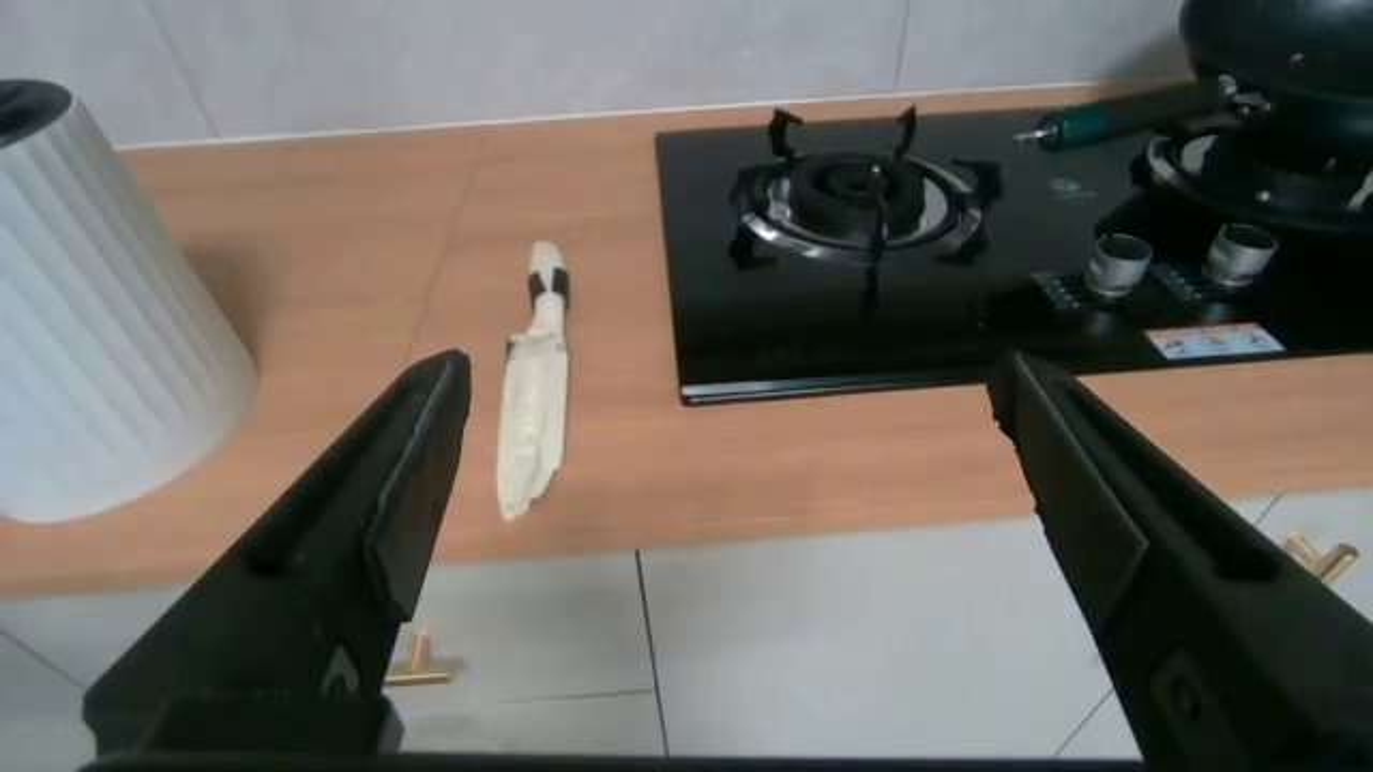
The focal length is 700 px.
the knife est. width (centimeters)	3.6
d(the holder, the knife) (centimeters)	22.7
